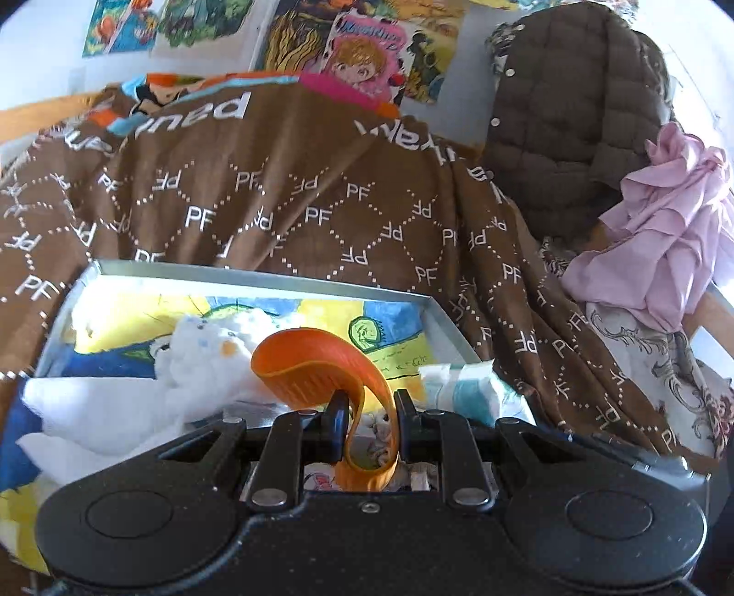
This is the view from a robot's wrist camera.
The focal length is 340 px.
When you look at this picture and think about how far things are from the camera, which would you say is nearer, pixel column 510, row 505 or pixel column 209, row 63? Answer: pixel column 510, row 505
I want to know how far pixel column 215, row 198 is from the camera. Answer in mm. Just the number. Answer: 338
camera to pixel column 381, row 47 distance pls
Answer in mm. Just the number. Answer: 719
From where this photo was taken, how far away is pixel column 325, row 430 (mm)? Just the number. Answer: 99
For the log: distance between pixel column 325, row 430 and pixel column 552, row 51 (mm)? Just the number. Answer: 856
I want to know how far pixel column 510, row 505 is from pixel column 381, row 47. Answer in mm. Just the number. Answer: 1011
